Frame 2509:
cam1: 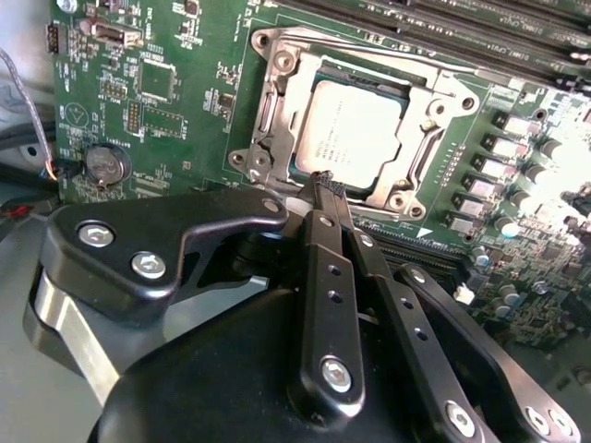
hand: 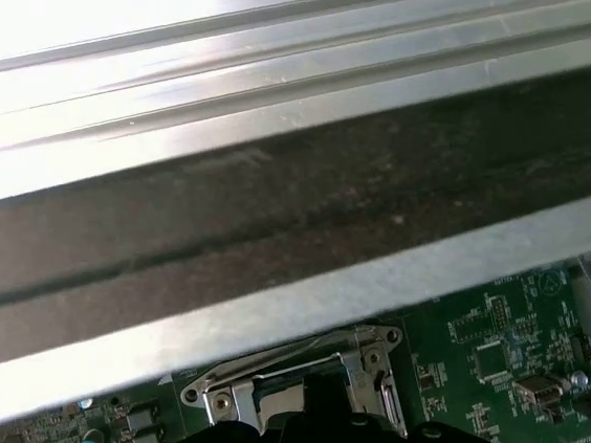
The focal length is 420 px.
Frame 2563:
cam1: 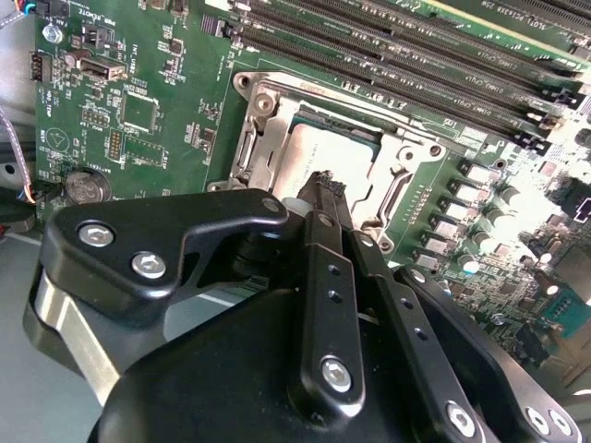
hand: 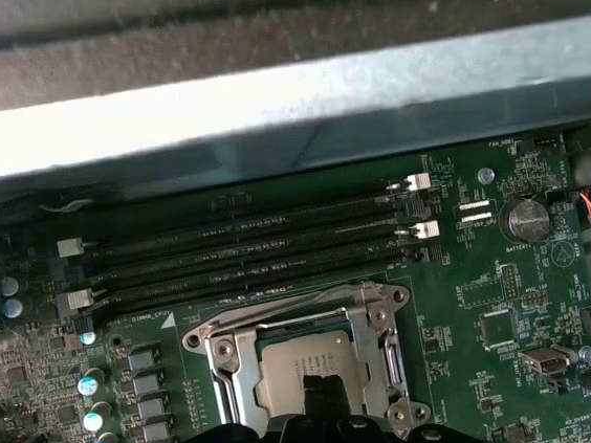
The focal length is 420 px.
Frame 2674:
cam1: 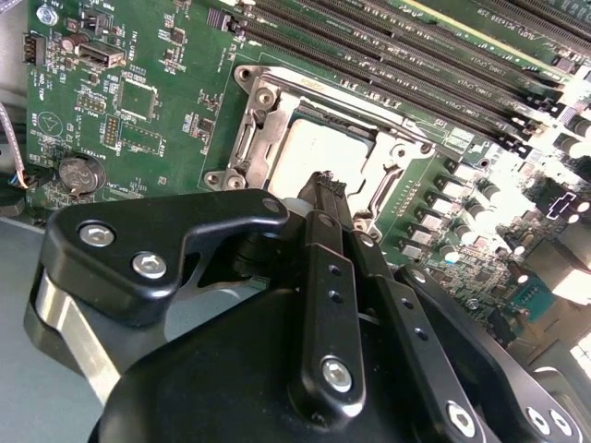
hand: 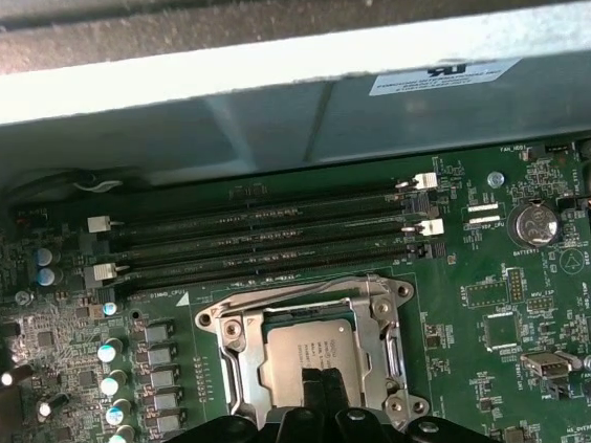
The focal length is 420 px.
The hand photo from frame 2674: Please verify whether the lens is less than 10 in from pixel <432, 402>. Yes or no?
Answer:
yes
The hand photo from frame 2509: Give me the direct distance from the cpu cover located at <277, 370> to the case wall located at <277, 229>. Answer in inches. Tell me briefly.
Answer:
6.2 in or so.
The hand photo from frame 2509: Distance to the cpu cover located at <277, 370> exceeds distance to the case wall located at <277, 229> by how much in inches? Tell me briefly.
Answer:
By about 5.7 in.
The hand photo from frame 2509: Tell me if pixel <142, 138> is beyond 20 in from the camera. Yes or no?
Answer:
no
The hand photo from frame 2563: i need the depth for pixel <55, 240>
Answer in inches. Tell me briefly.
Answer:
That's 6.9 in.
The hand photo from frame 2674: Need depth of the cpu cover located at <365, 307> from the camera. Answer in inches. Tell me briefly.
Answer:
7.4 in from the camera.
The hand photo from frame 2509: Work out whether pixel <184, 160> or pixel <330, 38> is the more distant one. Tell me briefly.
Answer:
Pixel <330, 38> lies farther out.
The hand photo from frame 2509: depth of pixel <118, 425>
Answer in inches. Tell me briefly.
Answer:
Around 7.0 in.
